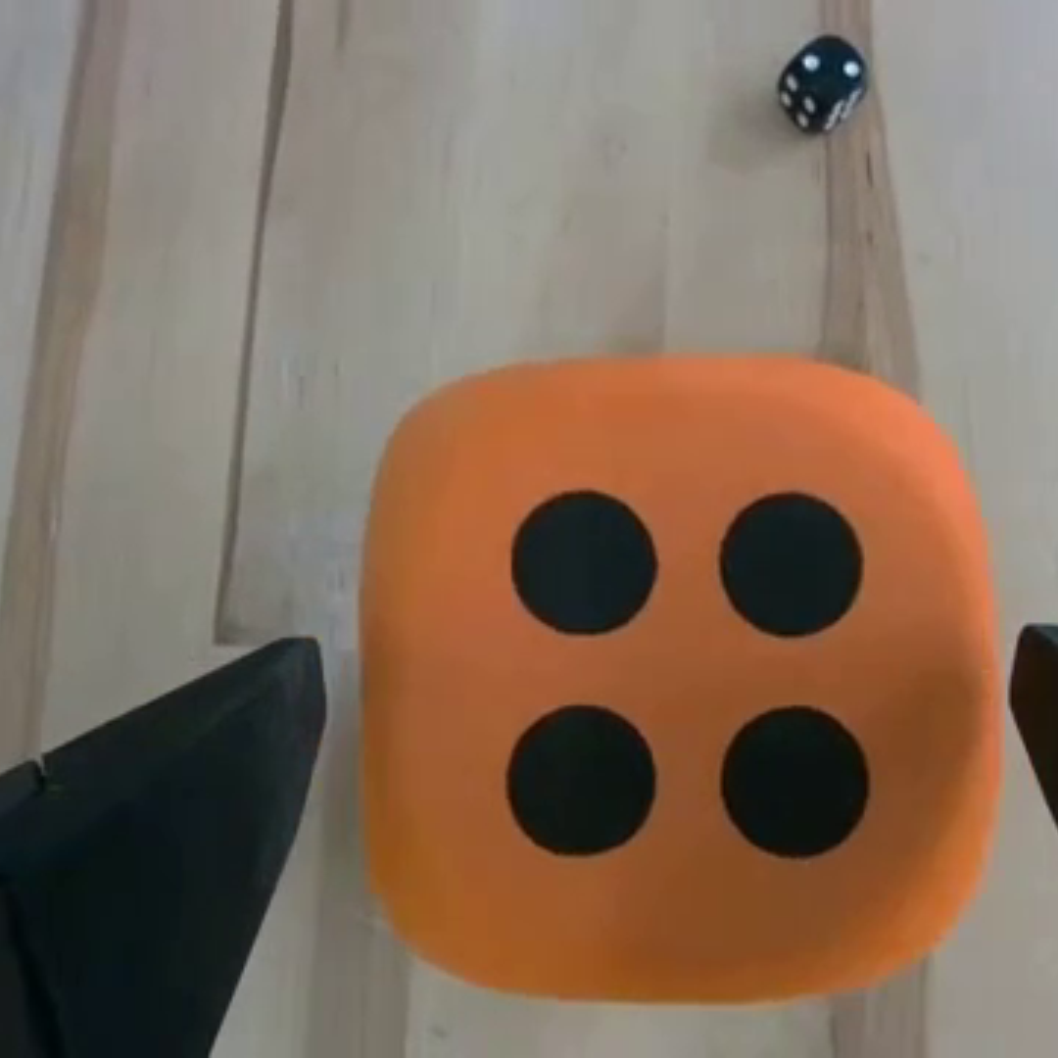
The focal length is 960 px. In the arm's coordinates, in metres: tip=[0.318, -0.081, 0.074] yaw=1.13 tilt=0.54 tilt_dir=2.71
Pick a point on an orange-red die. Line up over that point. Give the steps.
Orange-red die: pixel (680, 621)
Spot straight below the gripper: (689, 686)
Offset right in the picture ≈ 0.000 m
Offset up in the picture ≈ 0.008 m
Picture right, in the arm's axes = (cos(yaw), sin(yaw)) = (cos(1.13), sin(1.13)) = (0.427, 0.904)
Picture up, in the arm's axes = (-sin(yaw), cos(yaw)) = (-0.904, 0.427)
Move = offset right × picture right + offset up × picture up = 0.000 × (0.427, 0.904) + 0.008 × (-0.904, 0.427) = (-0.007, 0.003) m
Target = tip + move = (0.318, -0.081) + (-0.007, 0.003) = (0.311, -0.078) m
Length of the move = √((-0.007)² + 0.003²) = 0.008 m
Lined up before the move (within 0.02 m)? 0.008 < 0.02, so yes
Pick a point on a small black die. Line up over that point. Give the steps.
Small black die: pixel (824, 74)
Spot straight below the gripper: (689, 686)
Offset right in the picture ≈ 0.035 m
Offset up in the picture ≈ 0.125 m
Picture right, in the arm's axes = (cos(yaw), sin(yaw)) = (cos(1.13), sin(1.13)) = (0.427, 0.904)
Picture up, in the arm's axes = (-sin(yaw), cos(yaw)) = (-0.904, 0.427)
Move = offset right × picture right + offset up × picture up = 0.035 × (0.427, 0.904) + 0.125 × (-0.904, 0.427) = (-0.098, 0.085) m
Target = tip + move = (0.318, -0.081) + (-0.098, 0.085) = (0.220, 0.004) m
Length of the move = √((-0.098)² + 0.085²) = 0.130 m
Lined up before the move (within 0.02 m)? 0.130 ≥ 0.02, so no
